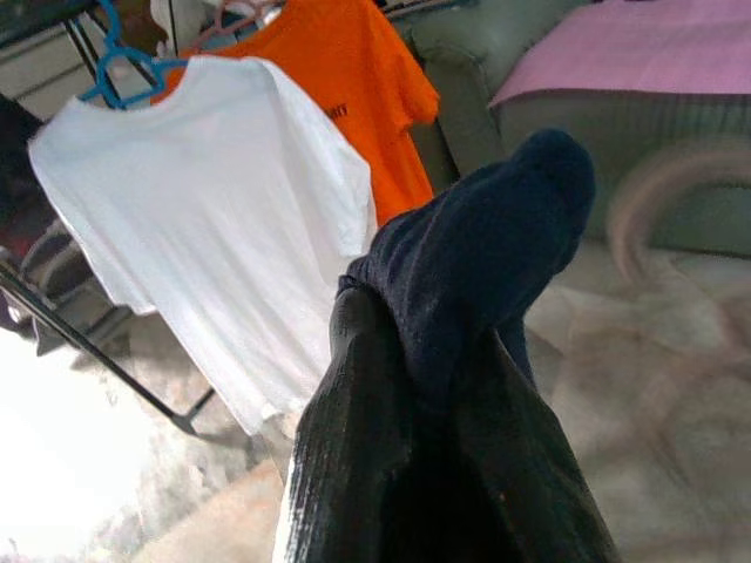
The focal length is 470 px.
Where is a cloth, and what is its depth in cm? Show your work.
Location: (215, 205)
Edge pixels: (132, 308), (322, 113)
Apparent size = sqrt((322 - 132)^2 + (308 - 113)^2) = 272 px
Physical size: about 44.2 cm
Distance from the camera = focal length * physical size / apparent size = 470 * 44.2 / 272 = 76.4 cm
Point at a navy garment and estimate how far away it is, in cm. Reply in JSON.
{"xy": [458, 266], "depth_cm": 6.9}
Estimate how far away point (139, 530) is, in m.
0.986
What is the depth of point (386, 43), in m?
0.775
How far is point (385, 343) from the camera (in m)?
0.071
